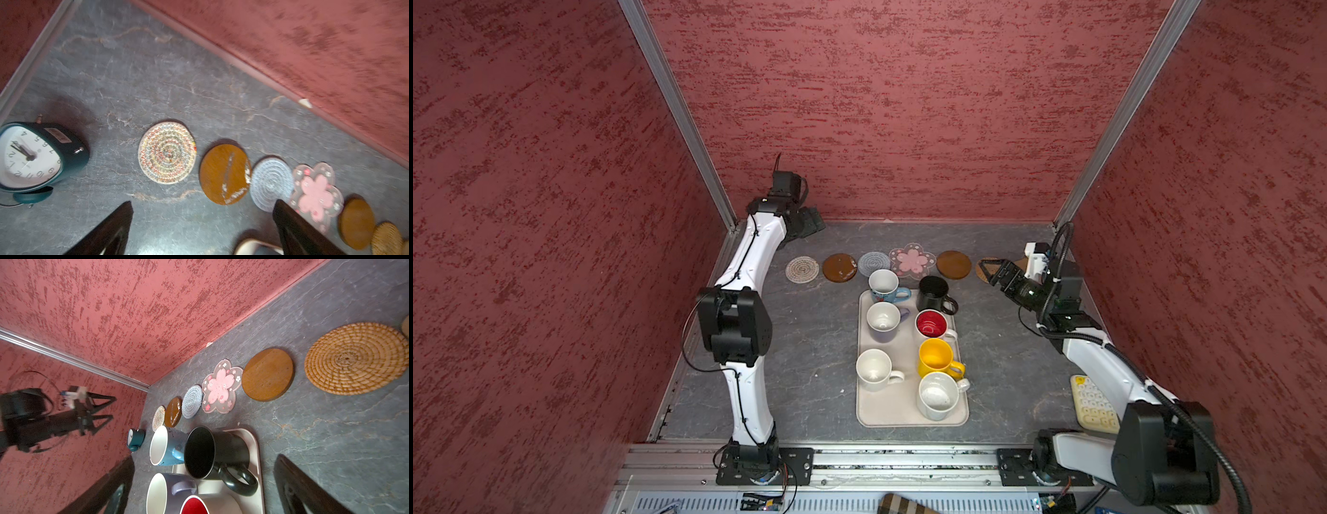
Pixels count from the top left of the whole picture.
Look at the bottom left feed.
How far to go forward till I'm level with the wicker disc near (356, 358)?
13.8cm.
Relative to my fingertips, how far to the side is the wicker disc near (356, 358)?
22.0cm right.
